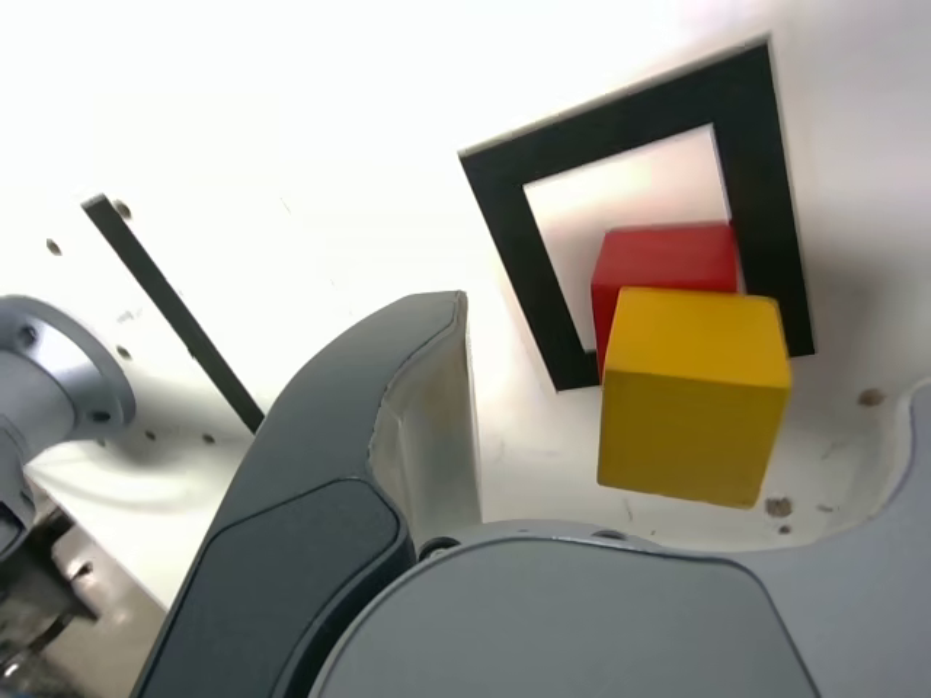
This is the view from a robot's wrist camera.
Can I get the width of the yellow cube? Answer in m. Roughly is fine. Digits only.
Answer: 0.04
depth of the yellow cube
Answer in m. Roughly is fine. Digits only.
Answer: 0.13
